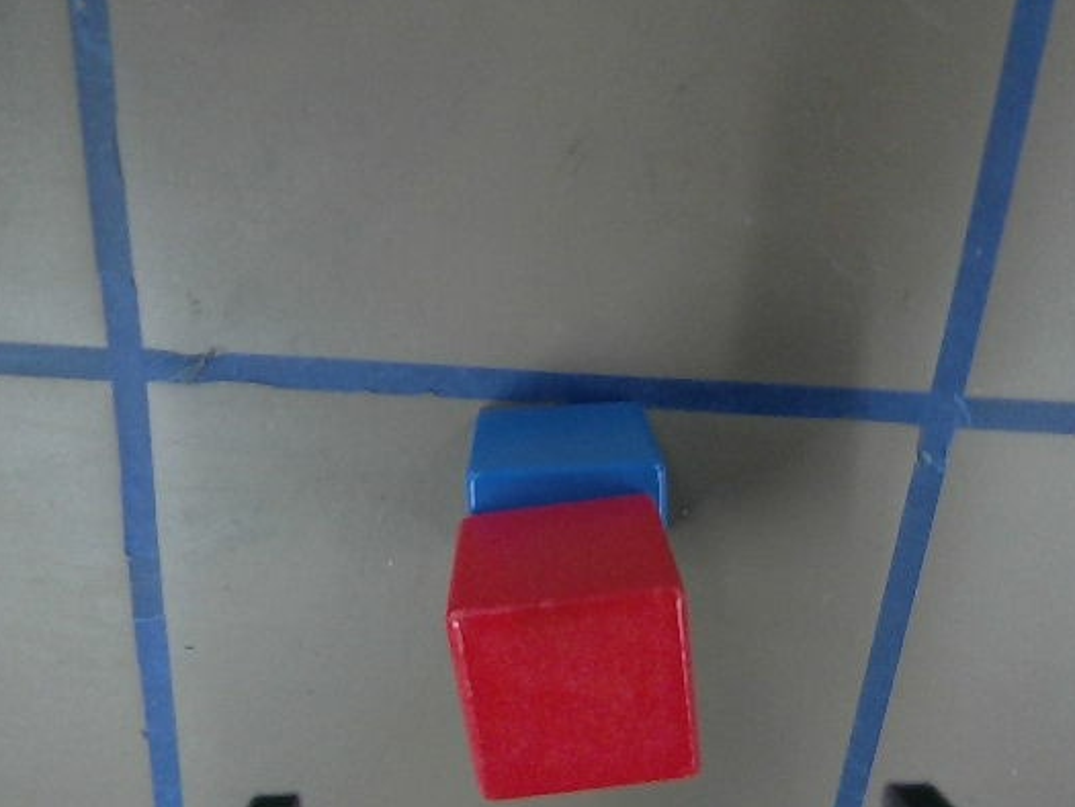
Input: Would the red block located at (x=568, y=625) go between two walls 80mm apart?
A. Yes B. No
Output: A
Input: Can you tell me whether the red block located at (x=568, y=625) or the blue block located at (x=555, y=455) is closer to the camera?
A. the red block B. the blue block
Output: A
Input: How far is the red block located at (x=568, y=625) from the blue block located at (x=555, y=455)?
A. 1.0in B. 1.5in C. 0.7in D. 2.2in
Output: D
